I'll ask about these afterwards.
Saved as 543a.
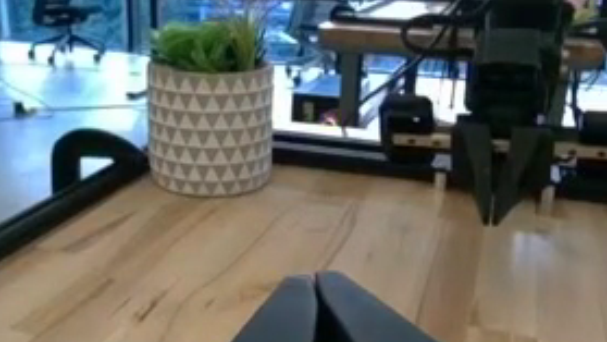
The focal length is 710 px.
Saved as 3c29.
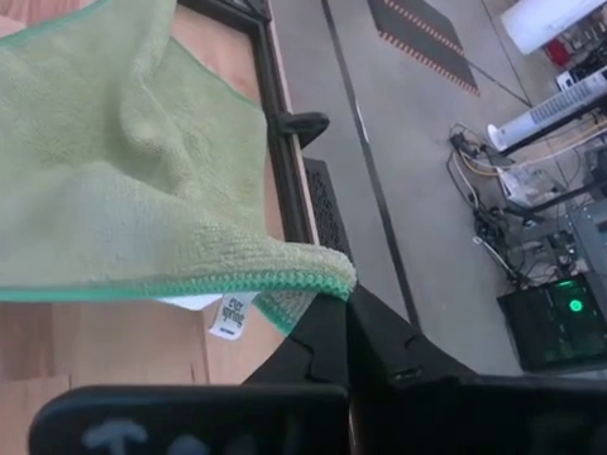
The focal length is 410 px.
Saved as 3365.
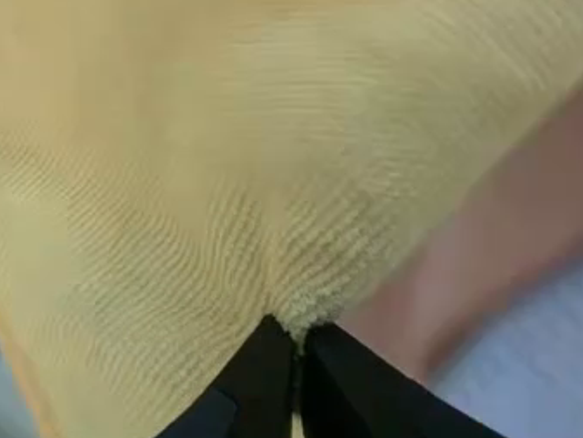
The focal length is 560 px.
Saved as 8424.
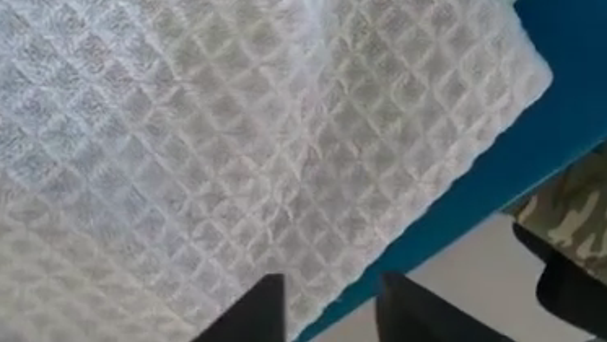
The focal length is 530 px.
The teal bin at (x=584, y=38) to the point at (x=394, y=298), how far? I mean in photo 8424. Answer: around 3.6 inches
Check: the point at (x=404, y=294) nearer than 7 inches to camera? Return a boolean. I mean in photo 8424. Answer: true
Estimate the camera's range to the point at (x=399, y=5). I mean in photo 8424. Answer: around 5.0 inches
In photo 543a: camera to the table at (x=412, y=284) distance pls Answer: around 21.4 inches
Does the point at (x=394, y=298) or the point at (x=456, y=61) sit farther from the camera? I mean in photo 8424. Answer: the point at (x=456, y=61)
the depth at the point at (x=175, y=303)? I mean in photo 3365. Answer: around 5.1 inches
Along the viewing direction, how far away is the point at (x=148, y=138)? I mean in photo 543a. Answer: around 28.6 inches
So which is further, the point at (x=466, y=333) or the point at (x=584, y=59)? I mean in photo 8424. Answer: the point at (x=584, y=59)
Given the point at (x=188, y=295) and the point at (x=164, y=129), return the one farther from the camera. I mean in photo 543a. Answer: the point at (x=164, y=129)
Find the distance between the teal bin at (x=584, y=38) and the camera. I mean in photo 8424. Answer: around 5.4 inches
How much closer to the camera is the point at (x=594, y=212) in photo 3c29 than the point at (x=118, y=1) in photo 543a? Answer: 83.2 inches
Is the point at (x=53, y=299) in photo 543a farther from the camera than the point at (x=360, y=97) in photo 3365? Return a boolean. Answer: true
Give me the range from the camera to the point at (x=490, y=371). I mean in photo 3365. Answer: around 6.9 inches
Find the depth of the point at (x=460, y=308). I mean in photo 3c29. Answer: around 86.0 inches
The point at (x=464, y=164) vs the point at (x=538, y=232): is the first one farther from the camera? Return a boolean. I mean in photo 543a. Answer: false
